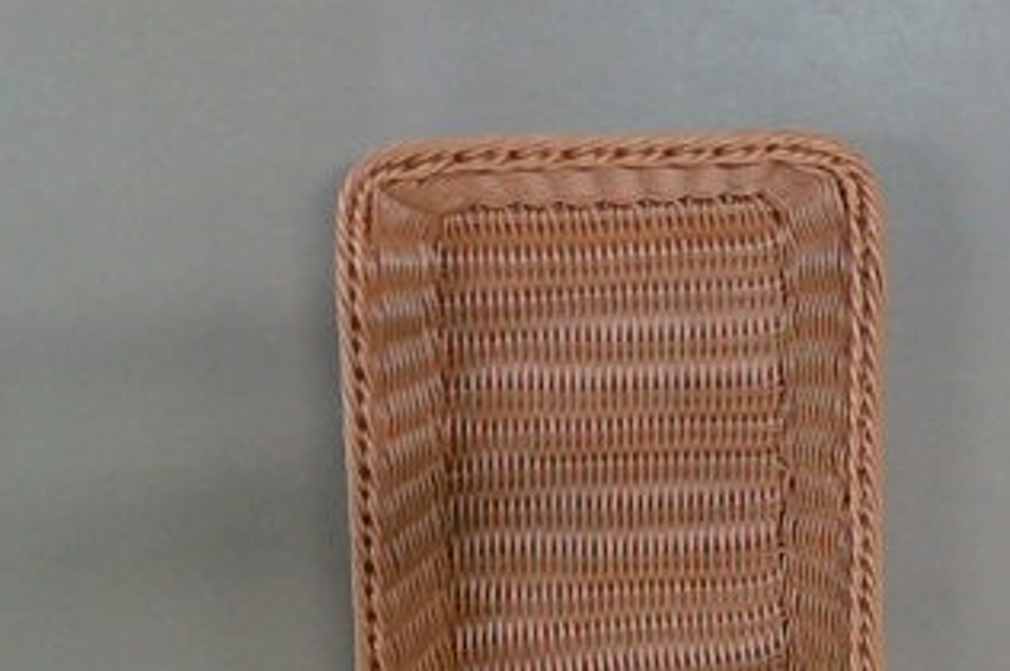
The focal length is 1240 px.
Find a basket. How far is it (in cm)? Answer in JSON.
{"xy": [615, 337], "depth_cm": 61.5}
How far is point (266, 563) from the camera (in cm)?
62.6
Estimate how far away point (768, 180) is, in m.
0.585
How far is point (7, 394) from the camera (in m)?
0.612
